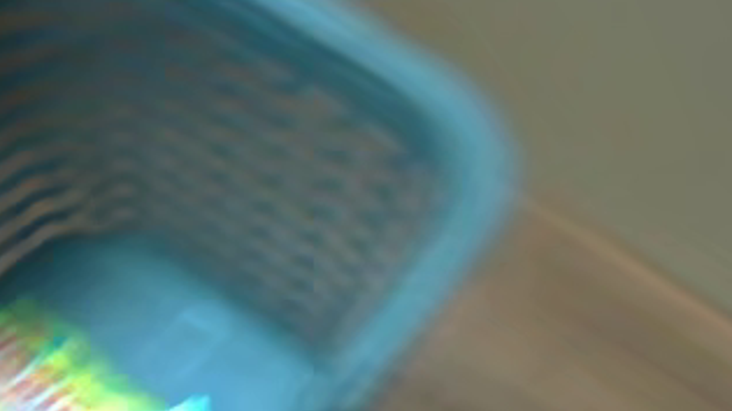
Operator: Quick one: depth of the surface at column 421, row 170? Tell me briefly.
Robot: The surface at column 421, row 170 has a depth from the camera of 349 millimeters.
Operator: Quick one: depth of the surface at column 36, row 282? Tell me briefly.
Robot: The surface at column 36, row 282 has a depth from the camera of 526 millimeters.
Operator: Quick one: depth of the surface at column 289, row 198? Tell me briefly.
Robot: The surface at column 289, row 198 has a depth from the camera of 432 millimeters.
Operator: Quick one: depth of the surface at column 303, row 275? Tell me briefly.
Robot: The surface at column 303, row 275 has a depth from the camera of 465 millimeters.
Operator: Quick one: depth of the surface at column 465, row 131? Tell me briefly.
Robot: The surface at column 465, row 131 has a depth from the camera of 336 millimeters.
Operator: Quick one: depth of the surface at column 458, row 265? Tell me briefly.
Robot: The surface at column 458, row 265 has a depth from the camera of 297 millimeters.
